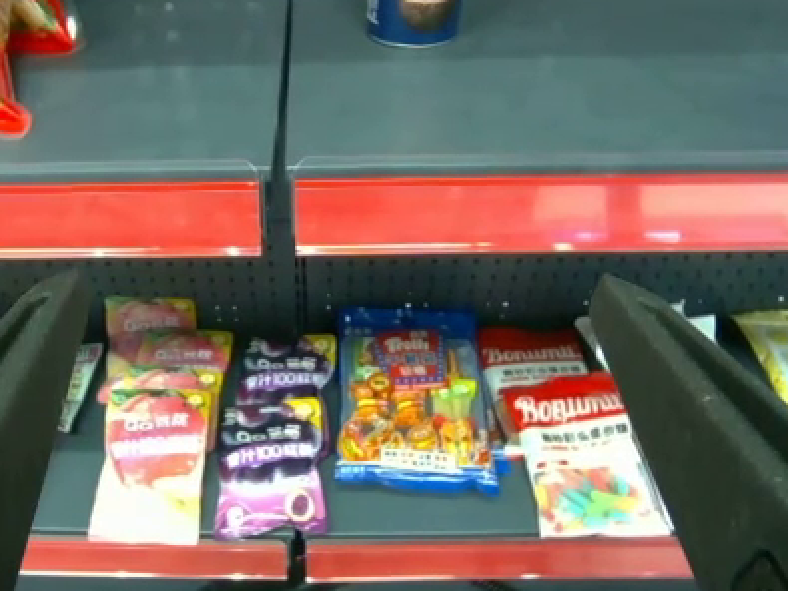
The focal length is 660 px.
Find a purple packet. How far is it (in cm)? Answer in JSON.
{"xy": [270, 434], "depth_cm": 69.2}
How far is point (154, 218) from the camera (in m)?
0.35
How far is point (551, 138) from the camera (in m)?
0.36
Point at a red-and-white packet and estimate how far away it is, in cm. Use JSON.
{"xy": [595, 490], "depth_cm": 63.6}
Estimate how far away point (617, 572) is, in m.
0.62
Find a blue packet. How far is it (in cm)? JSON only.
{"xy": [411, 416], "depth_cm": 68.1}
